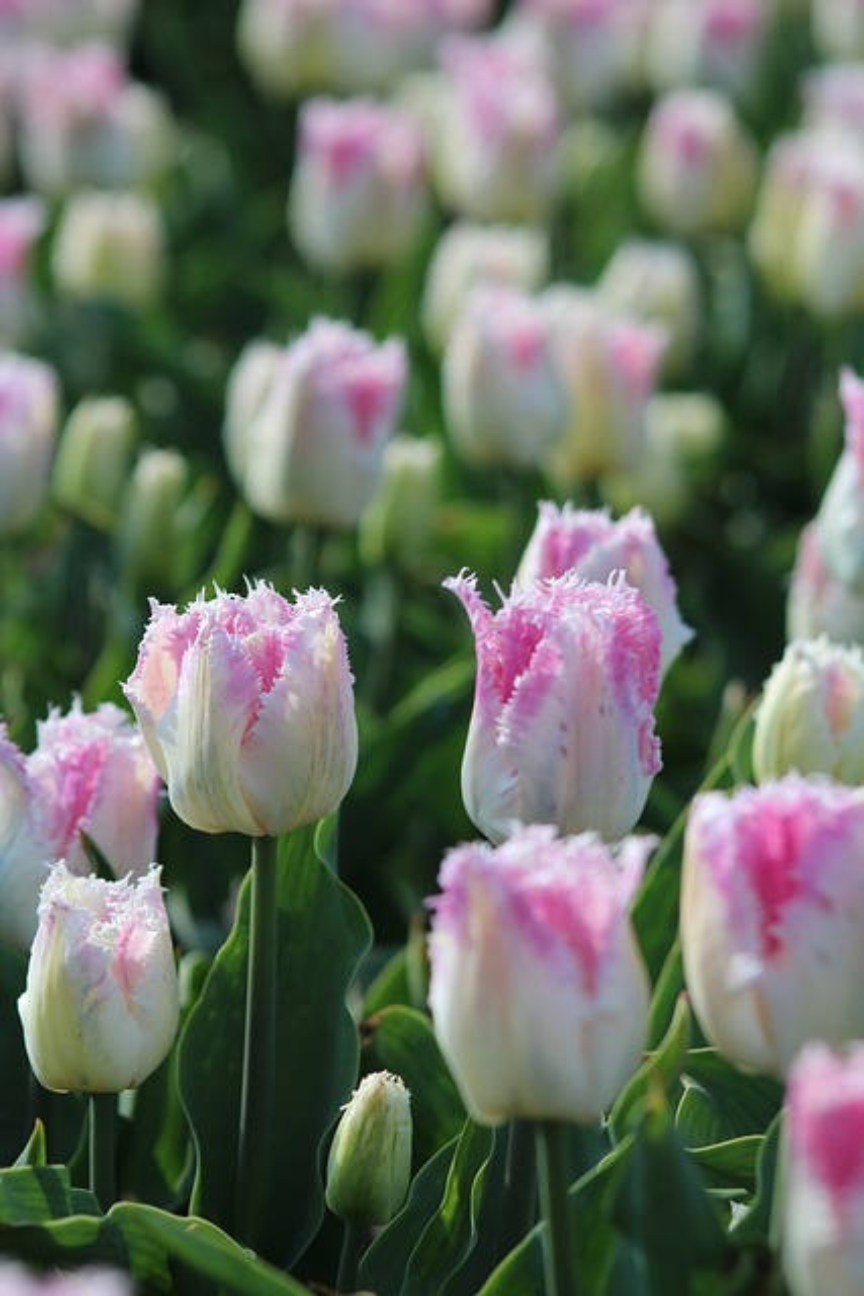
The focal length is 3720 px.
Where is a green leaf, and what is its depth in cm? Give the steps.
Pixel: (300, 1047)
Edges: (264, 1250), (312, 829)
Size in pixels = √((312 - 264)² + (1250 - 829)²) = 424 px
Actual size ≈ 11.1 cm
Distance = focal length · actual size / size in pixels = 3720 · 11.1 / 424 = 97.4 cm
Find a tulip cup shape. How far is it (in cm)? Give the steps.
Pixel: (539, 975)
Edges: (537, 1118), (539, 825)
Size in pixels = √((539 - 537)² + (1118 - 825)²) = 293 px
Actual size ≈ 6.1 cm
Distance = focal length · actual size / size in pixels = 3720 · 6.1 / 293 = 77.4 cm
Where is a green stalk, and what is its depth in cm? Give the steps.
Pixel: (257, 1043)
Edges: (253, 1246), (266, 837)
Size in pixels = √((266 - 253)² + (1246 - 837)²) = 409 px
Actual size ≈ 10.2 cm
Distance = focal length · actual size / size in pixels = 3720 · 10.2 / 409 = 92.8 cm
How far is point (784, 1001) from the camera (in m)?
0.785
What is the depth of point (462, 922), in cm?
78.2
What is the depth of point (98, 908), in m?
0.903
